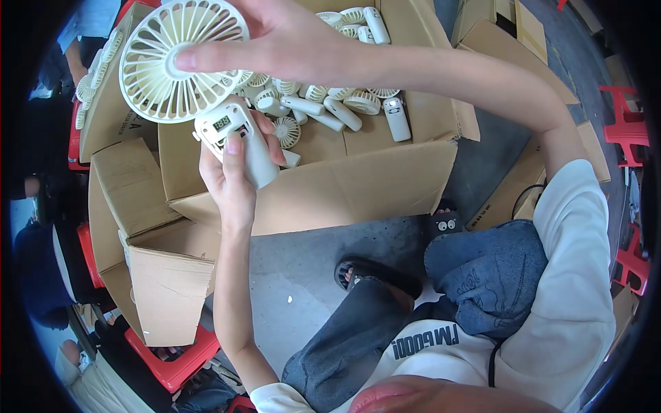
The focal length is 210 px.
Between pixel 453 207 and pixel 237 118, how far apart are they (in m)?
0.551

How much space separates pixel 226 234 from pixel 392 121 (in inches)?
17.01

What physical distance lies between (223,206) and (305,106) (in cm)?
34.9

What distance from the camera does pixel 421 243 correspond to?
56.2cm

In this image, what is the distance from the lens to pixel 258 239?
659 mm

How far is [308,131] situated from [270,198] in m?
0.302

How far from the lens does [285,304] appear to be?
700 mm

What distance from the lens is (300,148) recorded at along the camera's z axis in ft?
1.820

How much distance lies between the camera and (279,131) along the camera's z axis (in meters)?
0.522

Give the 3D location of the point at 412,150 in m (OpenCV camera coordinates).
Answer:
(0.092, -0.069, 0.234)

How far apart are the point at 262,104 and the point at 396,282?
23.88 inches

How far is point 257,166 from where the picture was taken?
19.0 centimetres

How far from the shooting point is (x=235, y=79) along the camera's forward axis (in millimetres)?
112

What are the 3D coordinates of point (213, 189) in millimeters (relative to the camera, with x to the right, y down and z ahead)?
(-114, -18, 176)

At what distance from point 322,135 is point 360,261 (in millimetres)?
373

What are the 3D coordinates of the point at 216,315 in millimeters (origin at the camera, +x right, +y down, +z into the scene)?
(-172, 154, 243)

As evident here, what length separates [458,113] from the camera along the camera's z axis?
21.3 cm

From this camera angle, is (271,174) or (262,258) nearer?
(271,174)

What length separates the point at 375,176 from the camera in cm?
27.9
